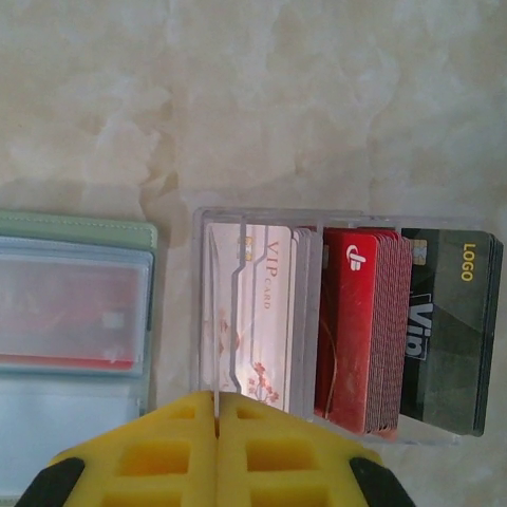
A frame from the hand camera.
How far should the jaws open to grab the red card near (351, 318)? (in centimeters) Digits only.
3.5
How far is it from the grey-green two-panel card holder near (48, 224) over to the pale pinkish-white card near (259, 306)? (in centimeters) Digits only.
11.3
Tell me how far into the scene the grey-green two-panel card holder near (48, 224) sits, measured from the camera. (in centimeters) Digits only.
20.8
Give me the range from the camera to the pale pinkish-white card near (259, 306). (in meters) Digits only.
0.190
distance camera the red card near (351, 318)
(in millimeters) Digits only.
177
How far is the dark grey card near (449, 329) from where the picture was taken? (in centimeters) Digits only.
17.4
